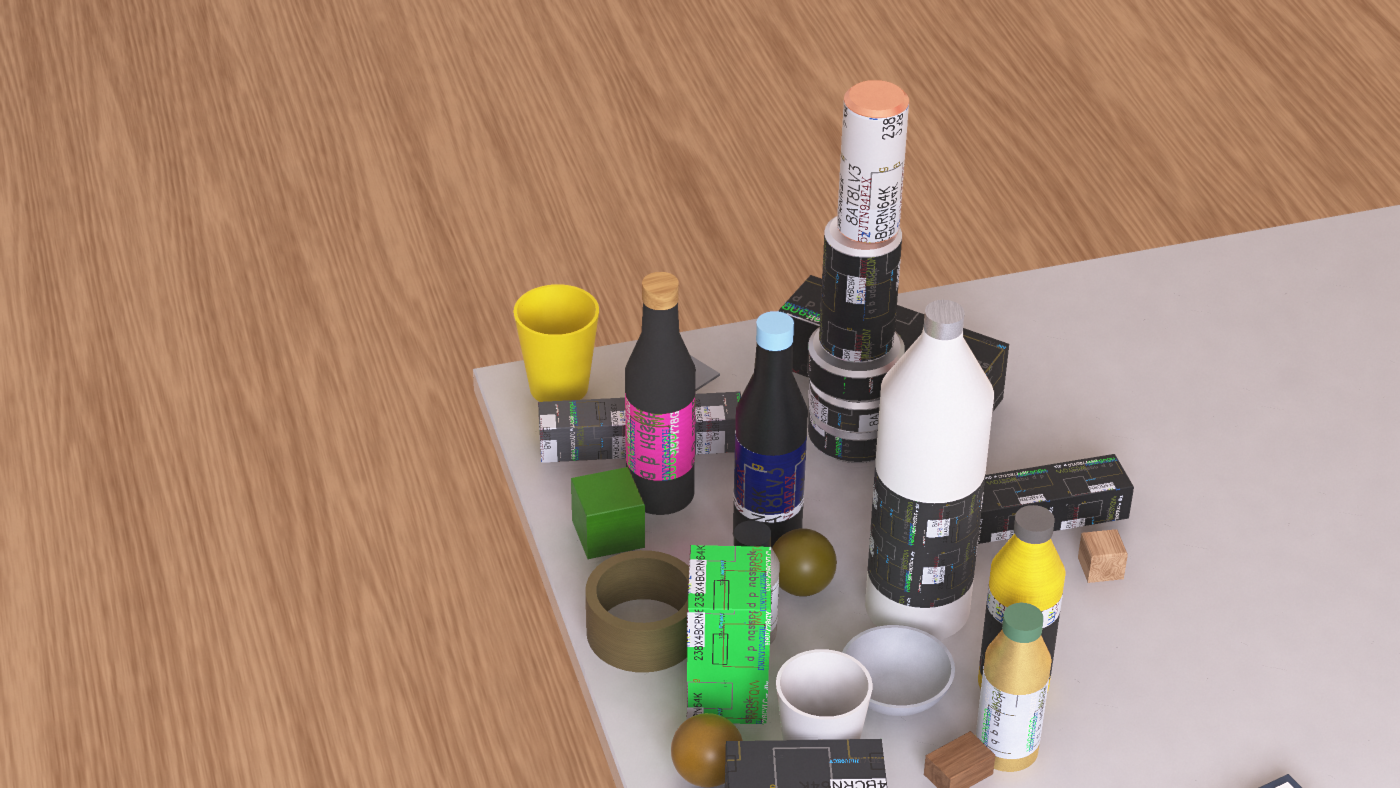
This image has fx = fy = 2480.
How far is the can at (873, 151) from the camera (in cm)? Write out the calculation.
Physical size ≈ 14.0 cm
Endpoints: (868, 243), (877, 80)
Size in the image = √((877 − 868)² + (243 − 80)²) = 163 px
Depth = focal length × physical size / size in the image = 2480 × 14.0 / 163 = 213.0 cm
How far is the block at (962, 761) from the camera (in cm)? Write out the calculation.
Physical size ≈ 5.2 cm
Endpoints: (930, 780), (988, 748)
Size in the image = √((988 − 930)² + (780 − 748)²) = 66 px
Depth = focal length × physical size / size in the image = 2480 × 5.2 / 66 = 195.4 cm
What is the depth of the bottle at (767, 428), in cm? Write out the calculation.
Physical size ≈ 5.9 cm
Endpoints: (735, 427), (806, 430)
Size in the image = √((806 − 735)² + (430 − 427)²) = 71 px
Depth = focal length × physical size / size in the image = 2480 × 5.9 / 71 = 206.1 cm
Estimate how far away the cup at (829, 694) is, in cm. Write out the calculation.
Physical size ≈ 7.1 cm
Endpoints: (777, 694), (870, 694)
Size in the image = 870 − 777 = 93 px
Depth = focal length × physical size / size in the image = 2480 × 7.1 / 93 = 189.3 cm
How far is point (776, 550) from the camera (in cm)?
206.2
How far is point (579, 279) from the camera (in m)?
3.981
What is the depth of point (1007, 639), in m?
1.868
